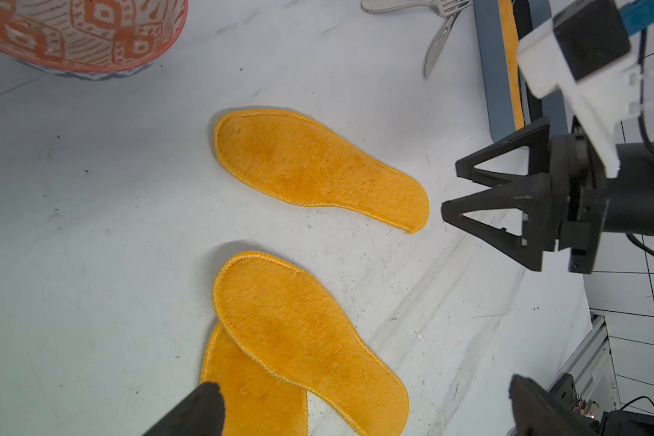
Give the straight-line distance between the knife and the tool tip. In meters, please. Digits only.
0.44
